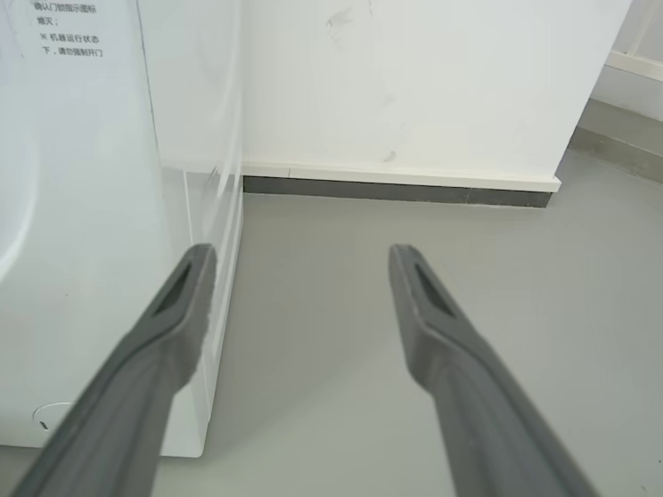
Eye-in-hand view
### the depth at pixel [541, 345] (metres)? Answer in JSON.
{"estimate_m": 0.723}

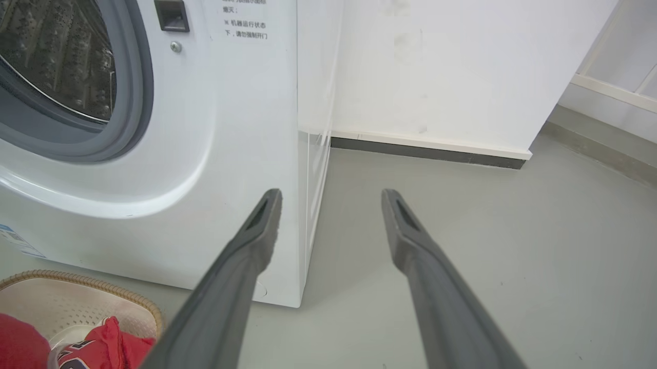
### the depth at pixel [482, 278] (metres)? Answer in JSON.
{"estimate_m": 0.565}

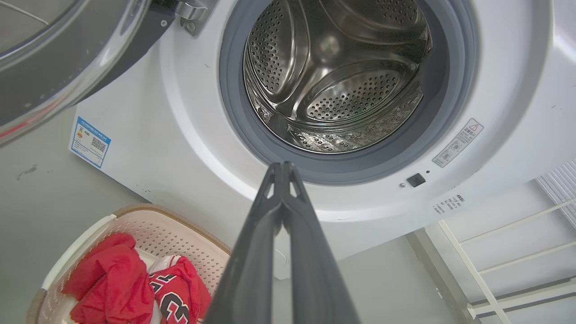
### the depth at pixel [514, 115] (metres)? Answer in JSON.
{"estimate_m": 0.283}

